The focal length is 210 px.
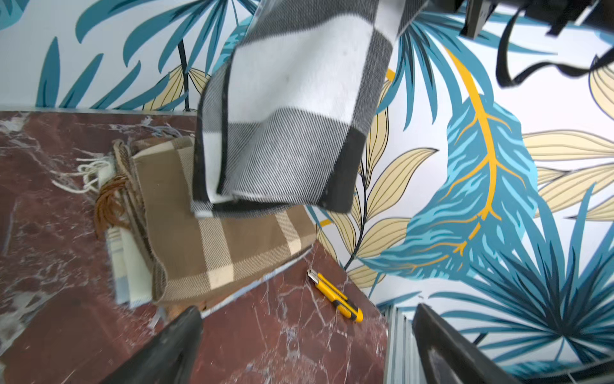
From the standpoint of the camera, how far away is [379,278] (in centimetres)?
60.5

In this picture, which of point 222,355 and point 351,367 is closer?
point 222,355

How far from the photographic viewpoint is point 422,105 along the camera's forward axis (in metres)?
0.450

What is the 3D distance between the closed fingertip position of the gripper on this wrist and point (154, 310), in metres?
0.277

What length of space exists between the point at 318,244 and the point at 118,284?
1.323 ft

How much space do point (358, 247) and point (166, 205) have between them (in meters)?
0.480

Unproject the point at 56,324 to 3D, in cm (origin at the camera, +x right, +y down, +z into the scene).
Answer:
(-25.1, 12.5, 21.5)

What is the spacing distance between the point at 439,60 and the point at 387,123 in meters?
0.140

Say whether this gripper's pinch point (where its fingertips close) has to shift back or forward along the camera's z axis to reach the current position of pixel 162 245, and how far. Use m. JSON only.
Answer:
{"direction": "forward", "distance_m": 0.159}

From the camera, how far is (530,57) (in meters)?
0.366

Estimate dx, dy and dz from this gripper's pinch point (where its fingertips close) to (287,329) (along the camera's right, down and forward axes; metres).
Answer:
(-0.032, 0.171, 0.273)

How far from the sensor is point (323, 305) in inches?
17.67

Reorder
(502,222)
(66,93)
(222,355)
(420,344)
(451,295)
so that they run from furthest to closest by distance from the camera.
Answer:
(451,295)
(502,222)
(66,93)
(222,355)
(420,344)

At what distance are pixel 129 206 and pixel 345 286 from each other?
0.458 m

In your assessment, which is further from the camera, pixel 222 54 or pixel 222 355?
pixel 222 54

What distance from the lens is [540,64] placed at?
14.28 inches

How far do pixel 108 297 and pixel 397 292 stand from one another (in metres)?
0.611

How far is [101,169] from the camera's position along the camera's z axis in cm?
31.6

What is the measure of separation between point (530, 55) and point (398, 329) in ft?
1.975

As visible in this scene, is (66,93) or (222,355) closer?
(222,355)

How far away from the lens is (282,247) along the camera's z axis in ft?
1.256

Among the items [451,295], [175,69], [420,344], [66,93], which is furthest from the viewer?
[451,295]

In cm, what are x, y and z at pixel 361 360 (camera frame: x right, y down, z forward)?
(11.0, 31.4, 42.5)

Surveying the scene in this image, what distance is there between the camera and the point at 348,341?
0.433 metres

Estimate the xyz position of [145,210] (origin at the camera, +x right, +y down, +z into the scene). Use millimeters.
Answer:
(-212, 24, 284)

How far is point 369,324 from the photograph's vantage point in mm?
502

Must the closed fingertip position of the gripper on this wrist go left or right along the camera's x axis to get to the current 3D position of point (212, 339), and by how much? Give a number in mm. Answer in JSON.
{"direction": "left", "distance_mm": 128}
